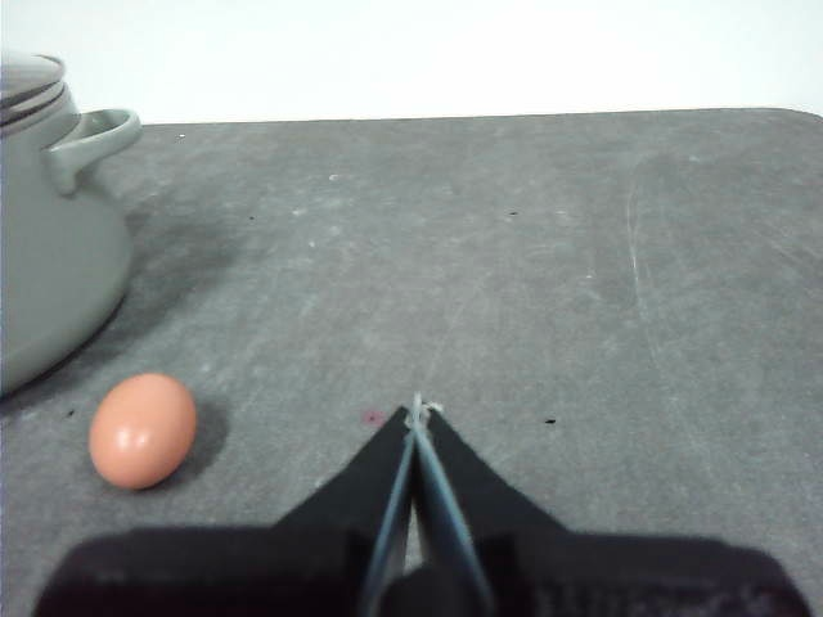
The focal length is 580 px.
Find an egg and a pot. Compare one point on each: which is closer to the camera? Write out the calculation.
Egg: at (142, 429), depth ≈ 24.7 cm
Pot: at (52, 244), depth ≈ 29.8 cm
Compare the depths: 24.7 < 29.8
Closer: egg
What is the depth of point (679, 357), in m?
0.32
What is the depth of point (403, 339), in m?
0.35
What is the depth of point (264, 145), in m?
0.65
